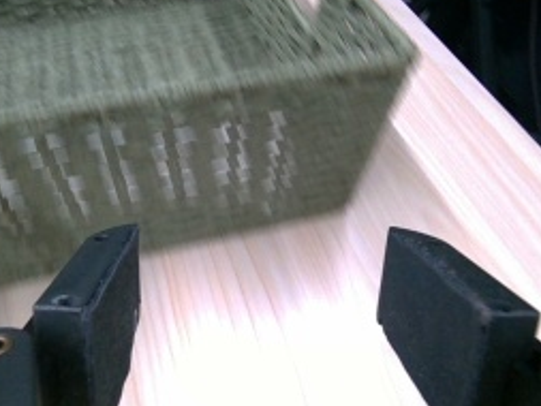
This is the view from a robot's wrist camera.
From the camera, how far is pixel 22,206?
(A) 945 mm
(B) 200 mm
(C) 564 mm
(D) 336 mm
B
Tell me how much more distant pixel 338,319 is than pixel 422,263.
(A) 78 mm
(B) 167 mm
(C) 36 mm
B
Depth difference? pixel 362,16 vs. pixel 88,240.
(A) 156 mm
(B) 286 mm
A
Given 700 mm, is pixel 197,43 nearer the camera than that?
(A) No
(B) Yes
B
